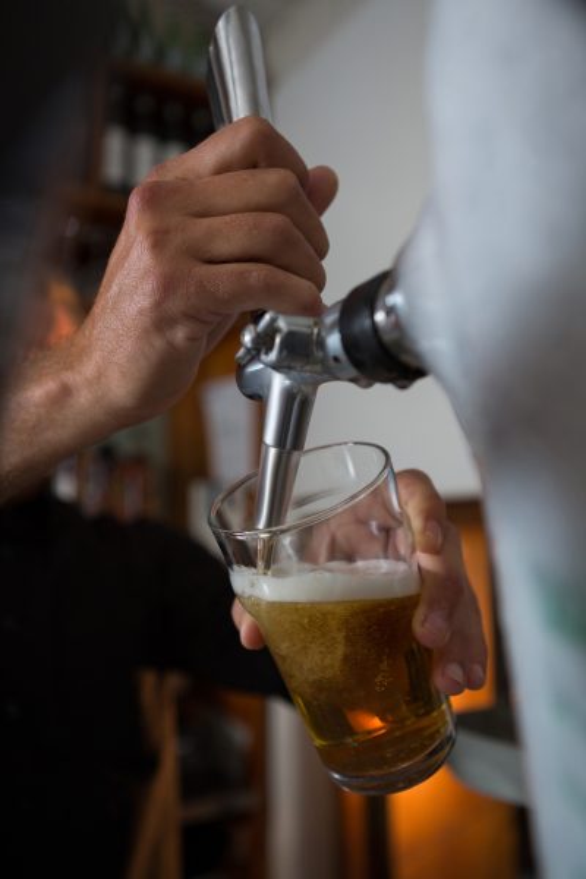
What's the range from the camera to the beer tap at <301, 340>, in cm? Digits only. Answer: 44.4
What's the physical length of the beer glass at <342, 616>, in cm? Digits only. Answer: 15.1
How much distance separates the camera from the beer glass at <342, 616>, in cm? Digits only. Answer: 46.7
